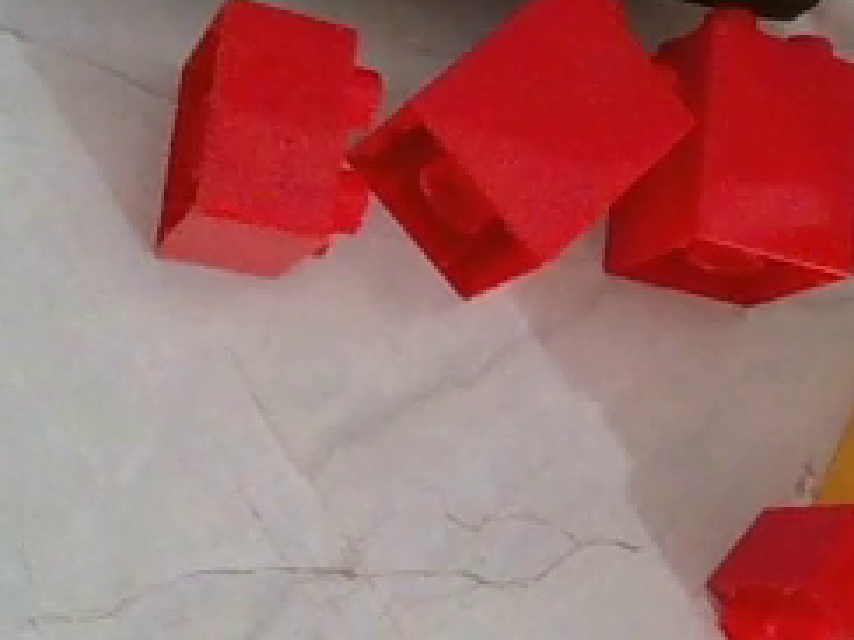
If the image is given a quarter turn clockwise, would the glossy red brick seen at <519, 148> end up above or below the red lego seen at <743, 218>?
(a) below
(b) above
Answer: b
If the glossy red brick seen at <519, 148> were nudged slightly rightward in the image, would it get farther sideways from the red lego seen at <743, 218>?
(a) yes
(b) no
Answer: b
